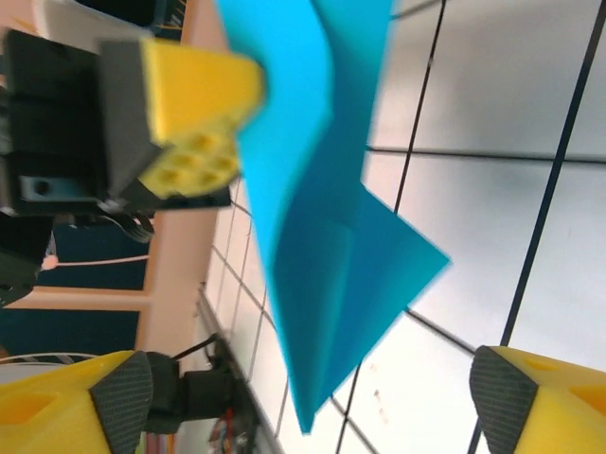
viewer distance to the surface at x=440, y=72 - 23.3 cm
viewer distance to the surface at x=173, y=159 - 13.4 cm
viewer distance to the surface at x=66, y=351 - 71.4 cm
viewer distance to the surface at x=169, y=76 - 11.9 cm
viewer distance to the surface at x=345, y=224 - 11.6 cm
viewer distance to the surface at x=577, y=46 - 16.2 cm
